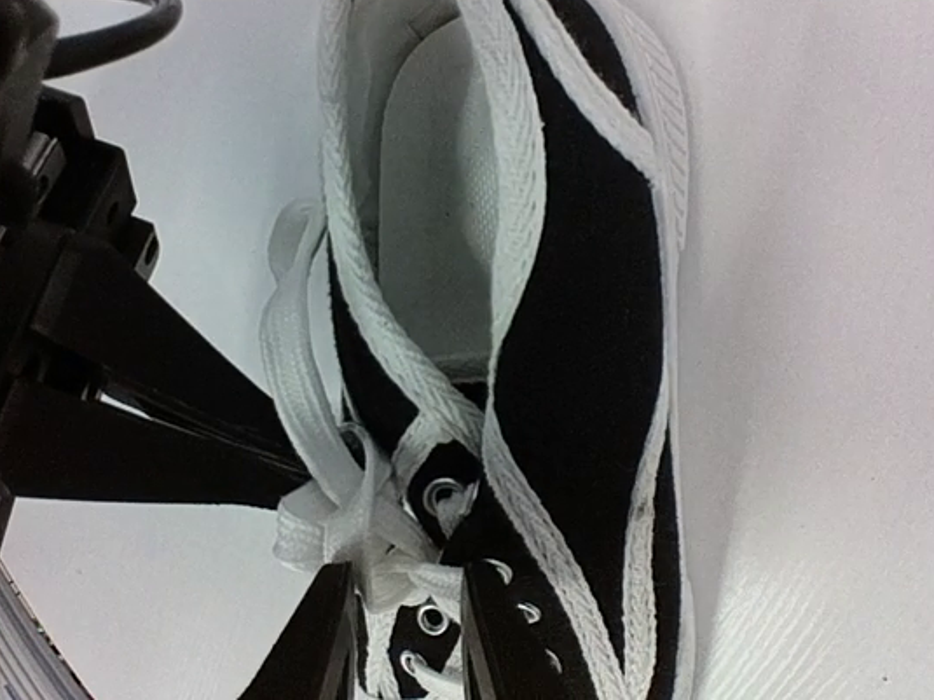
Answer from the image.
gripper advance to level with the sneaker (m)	0.019
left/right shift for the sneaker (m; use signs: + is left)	-0.019
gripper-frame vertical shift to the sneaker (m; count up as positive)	0.058
